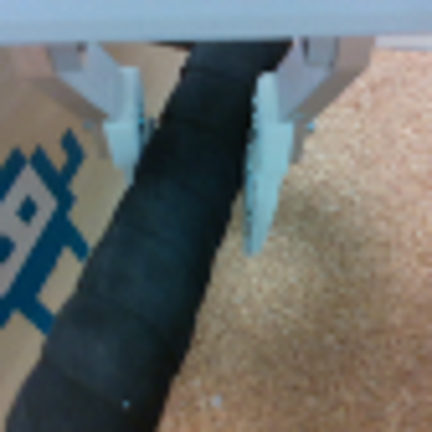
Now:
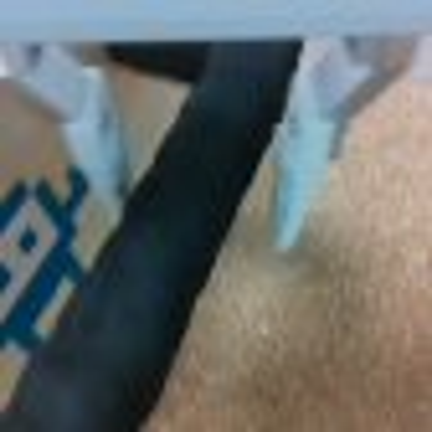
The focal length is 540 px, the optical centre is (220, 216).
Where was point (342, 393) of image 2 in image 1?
[254, 333]
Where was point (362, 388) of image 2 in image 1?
[273, 327]
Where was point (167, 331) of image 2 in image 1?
moved
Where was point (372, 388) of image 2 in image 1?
[282, 327]
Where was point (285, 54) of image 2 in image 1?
moved
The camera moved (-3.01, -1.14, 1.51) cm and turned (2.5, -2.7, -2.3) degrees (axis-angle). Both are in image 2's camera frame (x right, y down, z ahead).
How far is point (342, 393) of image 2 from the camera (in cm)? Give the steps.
Match in image 1: (254, 333)
Lens distortion: small
Corrected for the turn = (254, 333) rotated by (-2.5, 2.7, 2.3) degrees = (275, 360)
Disparity in x = 275 - 342 = -67 px
Pixels from centre = 275 - 220 = 55 px
Depth = (focal length * move right - pixels from centre * move ahead) / disparity = (540 * (-3.01) - 55 * 1.51) / (-67) = (-1625.4 - 83.05) / (-67) = -1708.45 / (-67) = 25.5 cm
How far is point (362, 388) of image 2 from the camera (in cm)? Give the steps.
Match in image 1: (273, 327)
Lens distortion: small
Corrected for the turn = (273, 327) rotated by (-2.5, 2.7, 2.3) degrees = (294, 355)
Disparity in x = 294 - 362 = -68 px
Pixels from centre = 294 - 220 = 74 px
Depth = (focal length * move right - pixels from centre * move ahead) / disparity = (540 * (-3.01) - 74 * 1.51) / (-68) = (-1625.4 - 111.74) / (-68) = -1737.14 / (-68) = 25.5 cm
